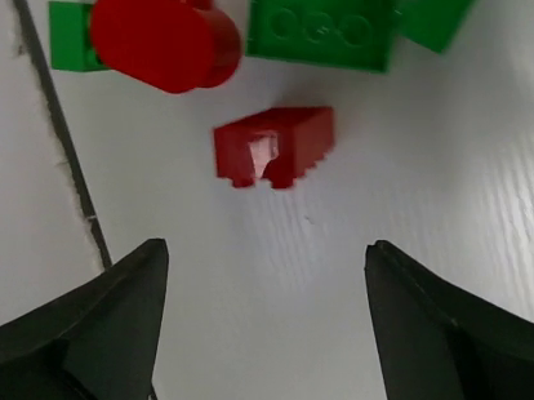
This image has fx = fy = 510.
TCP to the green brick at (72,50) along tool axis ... 12.0cm
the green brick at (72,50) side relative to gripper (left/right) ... Left
